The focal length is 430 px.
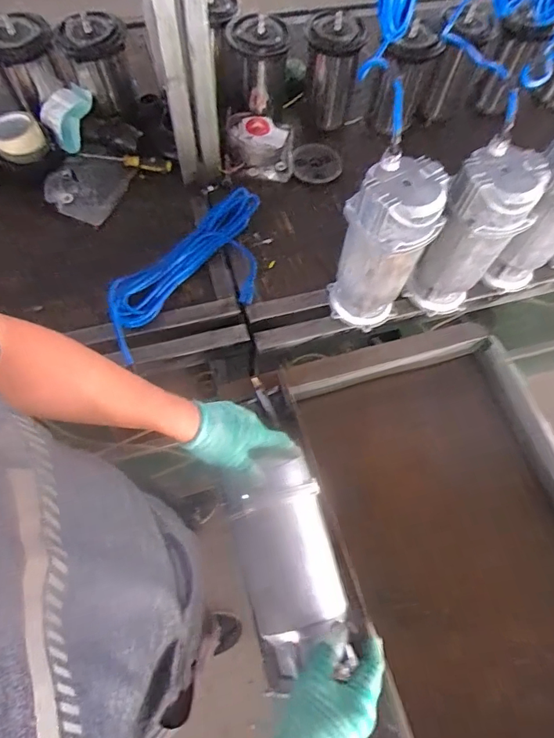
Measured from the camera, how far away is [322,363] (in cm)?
83.0

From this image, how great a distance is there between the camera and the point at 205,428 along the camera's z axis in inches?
21.54

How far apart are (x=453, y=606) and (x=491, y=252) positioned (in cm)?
67.5

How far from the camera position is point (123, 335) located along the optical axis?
2.655 feet

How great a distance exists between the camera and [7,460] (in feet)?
0.89

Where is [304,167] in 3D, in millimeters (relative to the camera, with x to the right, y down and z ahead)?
(67, -493, 1061)

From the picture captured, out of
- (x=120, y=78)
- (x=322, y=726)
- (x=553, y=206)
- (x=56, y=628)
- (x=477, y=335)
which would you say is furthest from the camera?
(x=120, y=78)

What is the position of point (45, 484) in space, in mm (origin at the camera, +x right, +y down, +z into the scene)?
(-153, 76, 287)

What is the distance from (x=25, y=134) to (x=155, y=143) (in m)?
0.27

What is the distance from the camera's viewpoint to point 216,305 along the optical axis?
0.86 meters

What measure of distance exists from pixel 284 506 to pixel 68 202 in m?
0.83

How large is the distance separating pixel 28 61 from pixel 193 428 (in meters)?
0.91

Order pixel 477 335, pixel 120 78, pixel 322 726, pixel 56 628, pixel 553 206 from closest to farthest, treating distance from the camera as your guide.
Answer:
1. pixel 56 628
2. pixel 322 726
3. pixel 553 206
4. pixel 477 335
5. pixel 120 78

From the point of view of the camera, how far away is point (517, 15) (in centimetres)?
96.5

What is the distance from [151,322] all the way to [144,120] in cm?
52.3

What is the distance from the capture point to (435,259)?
30.09 inches

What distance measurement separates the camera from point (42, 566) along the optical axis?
0.26 meters

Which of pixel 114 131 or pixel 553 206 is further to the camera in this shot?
pixel 114 131

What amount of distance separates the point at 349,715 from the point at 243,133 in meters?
1.07

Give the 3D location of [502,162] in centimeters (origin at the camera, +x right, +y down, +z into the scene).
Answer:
(34.1, -31.3, 65.8)

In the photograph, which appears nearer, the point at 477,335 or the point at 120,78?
the point at 477,335

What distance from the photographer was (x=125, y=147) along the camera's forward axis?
1012 mm

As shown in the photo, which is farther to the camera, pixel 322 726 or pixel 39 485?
pixel 322 726
